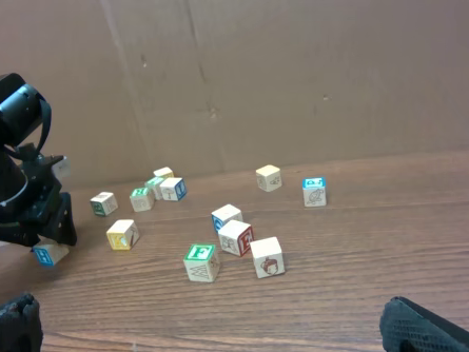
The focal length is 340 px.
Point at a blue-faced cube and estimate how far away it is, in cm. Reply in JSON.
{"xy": [312, 183], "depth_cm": 47.9}
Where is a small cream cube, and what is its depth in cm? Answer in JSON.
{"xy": [268, 174], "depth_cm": 54.1}
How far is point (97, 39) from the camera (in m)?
0.593
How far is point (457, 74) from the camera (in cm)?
50.8
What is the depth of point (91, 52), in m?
0.608
